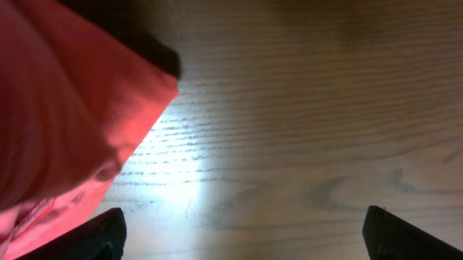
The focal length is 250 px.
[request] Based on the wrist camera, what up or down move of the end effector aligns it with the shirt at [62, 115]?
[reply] 25 millimetres up
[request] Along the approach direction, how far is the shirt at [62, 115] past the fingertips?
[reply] 56 millimetres
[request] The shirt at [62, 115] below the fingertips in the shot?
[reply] no
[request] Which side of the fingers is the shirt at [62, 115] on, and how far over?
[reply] 100 millimetres left
